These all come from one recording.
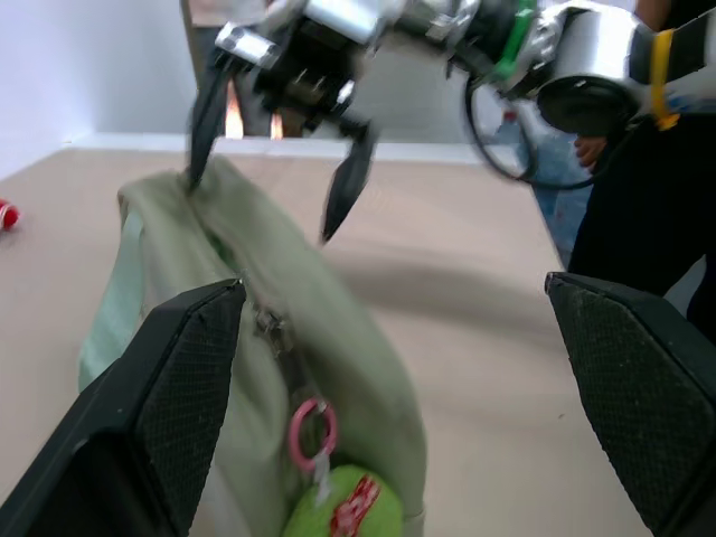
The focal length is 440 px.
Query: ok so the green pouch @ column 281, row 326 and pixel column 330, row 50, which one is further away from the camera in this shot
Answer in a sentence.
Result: It's pixel column 330, row 50.
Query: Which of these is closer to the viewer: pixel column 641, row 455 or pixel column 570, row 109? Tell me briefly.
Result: Going with pixel column 641, row 455.
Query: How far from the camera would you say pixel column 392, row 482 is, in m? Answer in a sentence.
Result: The depth is 0.176 m.
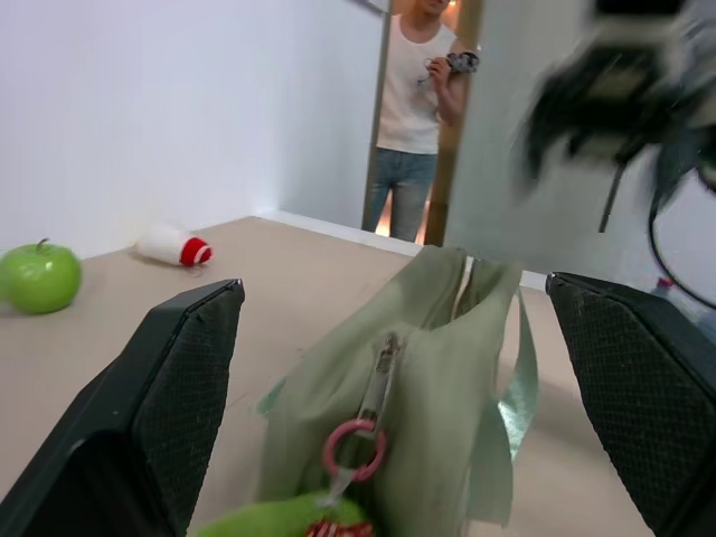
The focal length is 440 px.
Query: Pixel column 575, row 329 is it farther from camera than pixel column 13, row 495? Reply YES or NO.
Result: YES
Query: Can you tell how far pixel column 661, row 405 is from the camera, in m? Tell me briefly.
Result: Close to 0.065 m.
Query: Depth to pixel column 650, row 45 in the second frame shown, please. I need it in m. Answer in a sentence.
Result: It's about 0.208 m away.
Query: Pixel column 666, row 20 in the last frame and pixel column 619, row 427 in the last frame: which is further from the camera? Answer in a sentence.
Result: I'd go with pixel column 666, row 20 in the last frame.
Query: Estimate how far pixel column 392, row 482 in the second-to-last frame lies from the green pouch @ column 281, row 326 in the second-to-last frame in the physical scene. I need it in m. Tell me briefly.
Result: Looks like 0.077 m.
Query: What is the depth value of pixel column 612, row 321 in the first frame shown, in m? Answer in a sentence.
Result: It's about 0.077 m away.
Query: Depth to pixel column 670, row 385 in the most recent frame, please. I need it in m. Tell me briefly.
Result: Estimated at 0.063 m.
